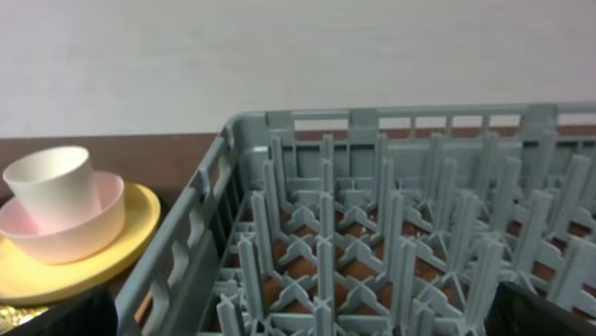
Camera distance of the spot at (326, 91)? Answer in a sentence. The photo places the spot at (326, 91) at a depth of 23.1 inches.
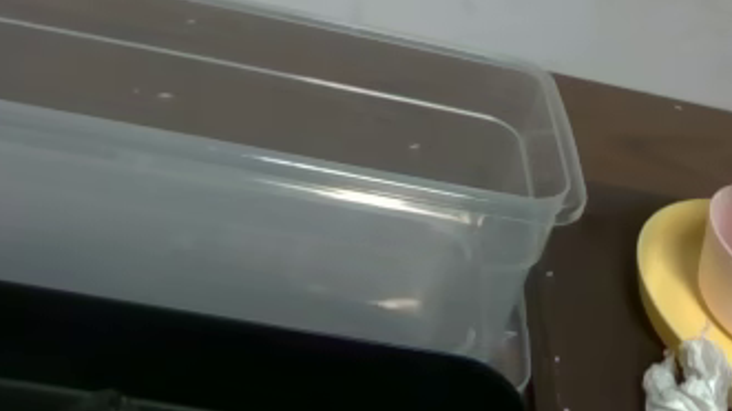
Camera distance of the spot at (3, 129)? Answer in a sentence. The photo places the spot at (3, 129) at a depth of 9.8 inches.
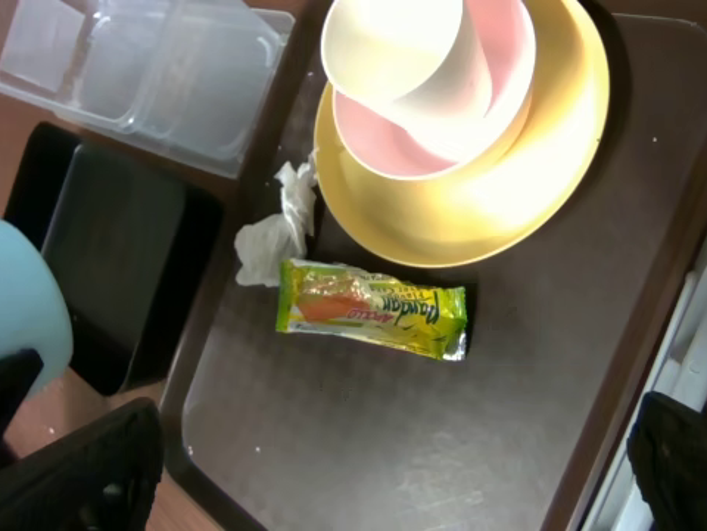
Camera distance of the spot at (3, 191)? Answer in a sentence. The photo places the spot at (3, 191) at a depth of 24.4 inches.
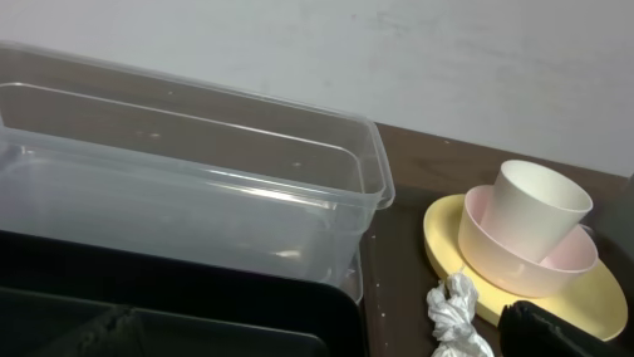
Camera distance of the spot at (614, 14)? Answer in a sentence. The photo places the spot at (614, 14) at a depth of 21.0 inches.
